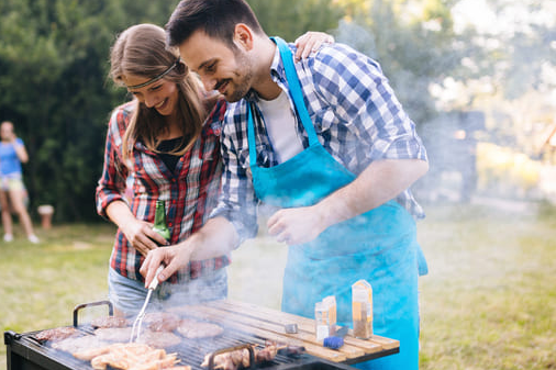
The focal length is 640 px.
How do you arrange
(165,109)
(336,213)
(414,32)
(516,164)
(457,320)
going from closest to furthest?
(336,213) < (165,109) < (457,320) < (414,32) < (516,164)

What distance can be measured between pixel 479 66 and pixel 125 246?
15.8 metres

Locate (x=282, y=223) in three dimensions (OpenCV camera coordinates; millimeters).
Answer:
(13, 122, 2058)

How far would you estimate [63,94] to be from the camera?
38.8 feet

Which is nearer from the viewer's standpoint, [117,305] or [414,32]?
[117,305]

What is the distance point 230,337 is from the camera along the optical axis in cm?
216

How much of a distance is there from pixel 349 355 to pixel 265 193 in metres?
0.72

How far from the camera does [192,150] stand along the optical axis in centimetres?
258

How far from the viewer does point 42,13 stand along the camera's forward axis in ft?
36.0

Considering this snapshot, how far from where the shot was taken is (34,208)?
11.9 meters

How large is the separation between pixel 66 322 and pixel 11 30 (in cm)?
655

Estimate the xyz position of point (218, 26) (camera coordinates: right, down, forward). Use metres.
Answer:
(-0.20, -0.53, 2.10)

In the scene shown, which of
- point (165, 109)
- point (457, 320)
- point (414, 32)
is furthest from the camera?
point (414, 32)

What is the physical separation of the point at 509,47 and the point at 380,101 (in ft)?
52.3

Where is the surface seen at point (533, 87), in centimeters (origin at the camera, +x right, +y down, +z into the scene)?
(728, -283, 1906)

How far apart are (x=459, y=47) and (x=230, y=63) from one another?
15534 mm

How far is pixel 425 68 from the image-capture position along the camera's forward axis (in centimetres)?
1595

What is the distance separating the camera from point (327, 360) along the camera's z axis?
1.87 meters

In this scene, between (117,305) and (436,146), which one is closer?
(117,305)

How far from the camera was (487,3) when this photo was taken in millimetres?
14736

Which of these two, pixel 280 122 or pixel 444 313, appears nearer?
pixel 280 122

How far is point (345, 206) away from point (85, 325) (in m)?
1.07

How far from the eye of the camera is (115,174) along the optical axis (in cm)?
286
